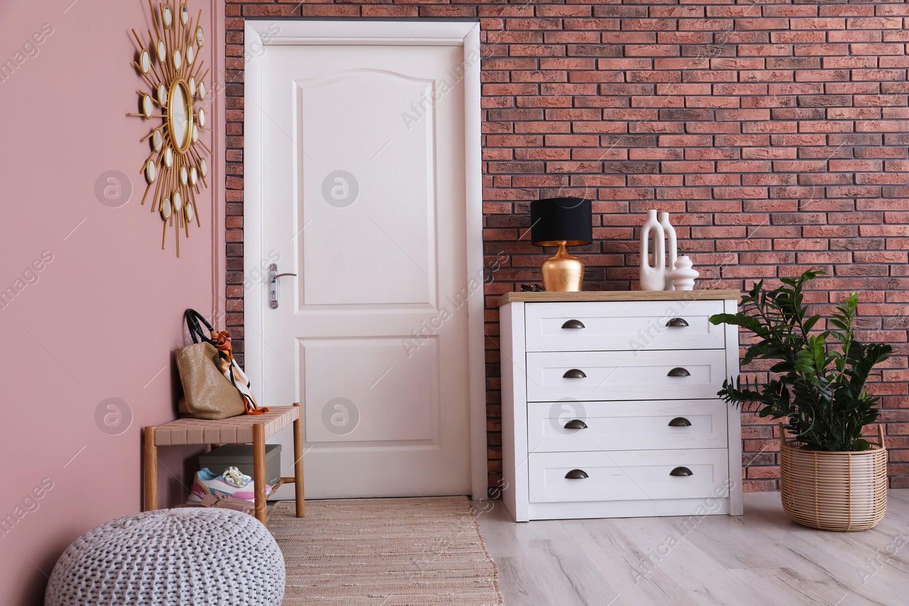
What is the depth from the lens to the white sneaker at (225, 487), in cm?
209.6
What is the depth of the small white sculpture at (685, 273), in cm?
260.2
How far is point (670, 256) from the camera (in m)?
2.67
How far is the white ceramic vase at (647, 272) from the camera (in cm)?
267.0
